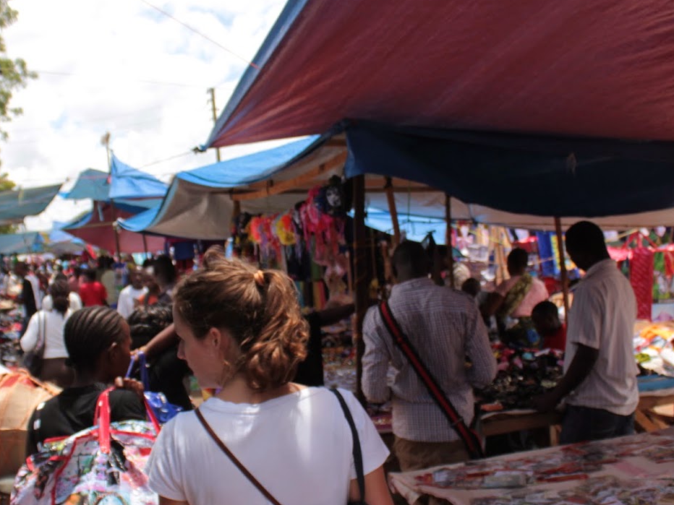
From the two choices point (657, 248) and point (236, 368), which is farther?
point (657, 248)

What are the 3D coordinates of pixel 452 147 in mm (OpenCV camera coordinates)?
(708, -646, 4330)

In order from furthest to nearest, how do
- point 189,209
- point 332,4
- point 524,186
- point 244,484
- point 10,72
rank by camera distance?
point 10,72, point 189,209, point 524,186, point 332,4, point 244,484

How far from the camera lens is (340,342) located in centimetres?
733

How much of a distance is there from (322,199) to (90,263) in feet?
52.1

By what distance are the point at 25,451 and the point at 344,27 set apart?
2251 mm

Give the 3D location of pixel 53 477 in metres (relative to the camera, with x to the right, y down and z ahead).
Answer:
(-0.88, 0.70, 2.13)

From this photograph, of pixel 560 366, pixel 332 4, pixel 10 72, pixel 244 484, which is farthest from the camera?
pixel 10 72

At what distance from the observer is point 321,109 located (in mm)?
3960

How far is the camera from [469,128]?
444cm

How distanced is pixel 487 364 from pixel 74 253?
1280 inches

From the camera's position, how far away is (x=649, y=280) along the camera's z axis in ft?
42.9

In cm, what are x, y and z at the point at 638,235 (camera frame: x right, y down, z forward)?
(586, -32, 1381)

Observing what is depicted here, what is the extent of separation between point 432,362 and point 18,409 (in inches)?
84.8

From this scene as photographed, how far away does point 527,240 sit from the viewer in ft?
47.9

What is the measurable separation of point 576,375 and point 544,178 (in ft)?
4.54

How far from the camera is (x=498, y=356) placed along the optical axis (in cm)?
588

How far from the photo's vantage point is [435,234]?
11079 mm

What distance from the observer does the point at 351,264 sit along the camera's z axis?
4.97 metres

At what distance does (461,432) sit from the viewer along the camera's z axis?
3837 mm

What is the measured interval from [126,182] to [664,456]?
10274 millimetres

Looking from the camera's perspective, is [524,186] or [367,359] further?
[524,186]

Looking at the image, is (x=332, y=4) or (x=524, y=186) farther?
(x=524, y=186)
